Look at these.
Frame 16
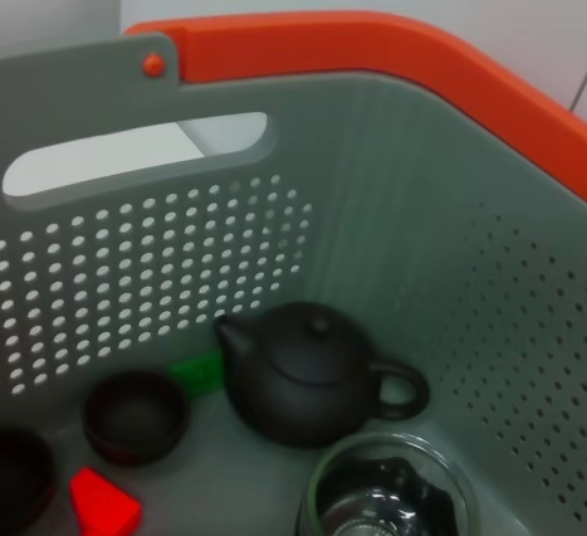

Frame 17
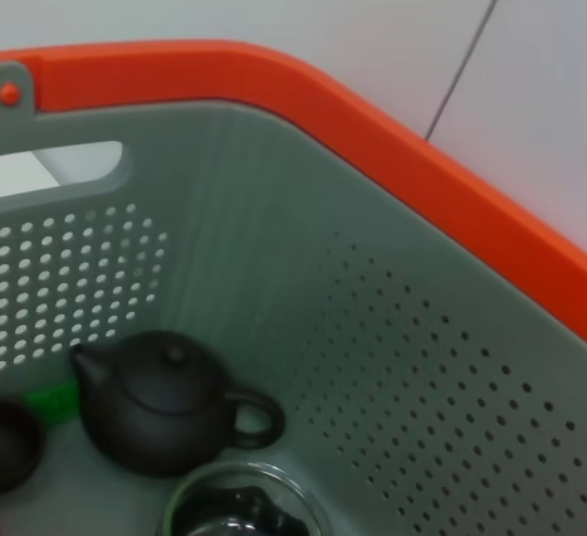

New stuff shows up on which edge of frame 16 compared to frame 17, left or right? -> Left.
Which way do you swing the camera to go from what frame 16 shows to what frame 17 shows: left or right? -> Right.
